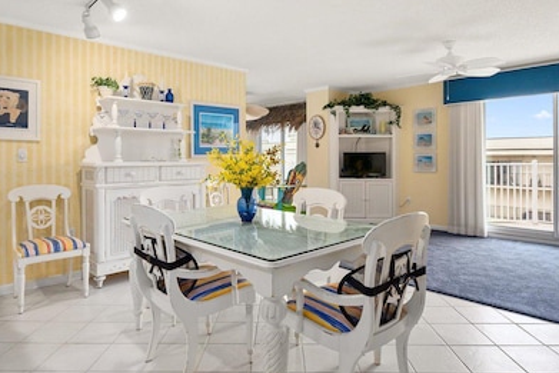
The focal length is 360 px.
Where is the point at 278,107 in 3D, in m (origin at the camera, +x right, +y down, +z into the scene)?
(-0.04, -1.74, 7.68)

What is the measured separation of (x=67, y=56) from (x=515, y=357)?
4.25 meters

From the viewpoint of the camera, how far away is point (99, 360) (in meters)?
2.21

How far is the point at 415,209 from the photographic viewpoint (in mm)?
6244

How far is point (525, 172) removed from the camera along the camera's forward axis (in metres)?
5.90

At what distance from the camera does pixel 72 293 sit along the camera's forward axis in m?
3.24

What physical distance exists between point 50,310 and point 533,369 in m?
3.25

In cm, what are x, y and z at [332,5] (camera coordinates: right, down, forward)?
(43, -150, 282)

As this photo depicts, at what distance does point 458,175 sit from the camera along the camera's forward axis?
5.63m

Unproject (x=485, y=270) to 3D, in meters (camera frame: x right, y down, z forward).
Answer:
(2.13, 0.84, 3.95)

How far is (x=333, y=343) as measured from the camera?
1.65 metres

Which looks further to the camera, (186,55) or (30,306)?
(186,55)

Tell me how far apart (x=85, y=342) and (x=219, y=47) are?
9.90 ft

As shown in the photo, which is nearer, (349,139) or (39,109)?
(39,109)

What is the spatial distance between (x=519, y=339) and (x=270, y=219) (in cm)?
180

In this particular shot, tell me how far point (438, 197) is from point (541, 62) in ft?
7.84

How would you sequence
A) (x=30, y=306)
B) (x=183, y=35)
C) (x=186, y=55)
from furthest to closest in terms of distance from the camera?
(x=186, y=55), (x=183, y=35), (x=30, y=306)

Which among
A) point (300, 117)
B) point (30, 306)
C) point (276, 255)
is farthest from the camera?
point (300, 117)

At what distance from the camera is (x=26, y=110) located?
123 inches

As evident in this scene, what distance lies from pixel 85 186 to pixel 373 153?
4.52 m

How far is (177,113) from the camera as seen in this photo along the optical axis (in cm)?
416

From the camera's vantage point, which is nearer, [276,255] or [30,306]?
[276,255]

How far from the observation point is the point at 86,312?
113 inches
